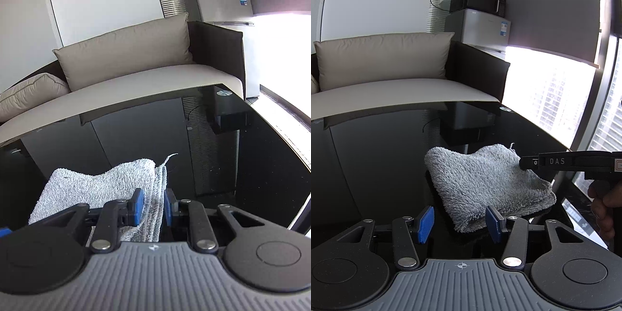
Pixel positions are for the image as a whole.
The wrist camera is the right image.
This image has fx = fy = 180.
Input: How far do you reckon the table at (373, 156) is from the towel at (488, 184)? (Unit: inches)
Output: 7.6
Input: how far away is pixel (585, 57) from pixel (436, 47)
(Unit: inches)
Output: 39.1
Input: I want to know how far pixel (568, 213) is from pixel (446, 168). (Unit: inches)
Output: 7.2
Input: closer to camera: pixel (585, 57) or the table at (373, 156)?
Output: table at (373, 156)
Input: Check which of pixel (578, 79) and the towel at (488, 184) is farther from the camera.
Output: pixel (578, 79)
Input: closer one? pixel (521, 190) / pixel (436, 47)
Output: pixel (521, 190)
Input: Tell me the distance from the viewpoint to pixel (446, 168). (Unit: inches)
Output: 8.8
